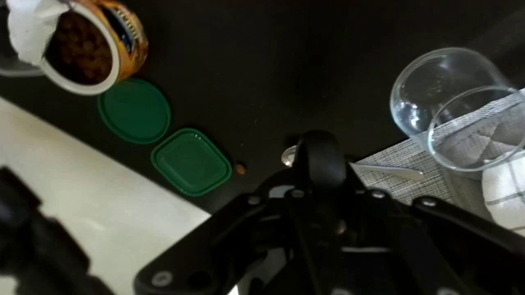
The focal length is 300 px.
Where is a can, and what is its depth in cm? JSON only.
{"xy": [133, 53], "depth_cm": 29.4}
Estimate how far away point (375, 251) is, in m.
0.096
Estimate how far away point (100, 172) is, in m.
0.402
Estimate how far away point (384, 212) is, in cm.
10.9
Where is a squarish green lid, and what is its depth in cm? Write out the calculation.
Position in the image: (191, 162)
Edge pixels: (166, 138), (216, 188)
Size in pixels = sqrt((216 - 166)^2 + (188 - 138)^2) = 71 px
Physical size ≈ 9.3 cm
Depth = focal length * physical size / size in pixels = 300 * 9.3 / 71 = 39.3 cm
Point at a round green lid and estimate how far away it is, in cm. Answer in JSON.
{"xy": [135, 112], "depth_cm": 36.8}
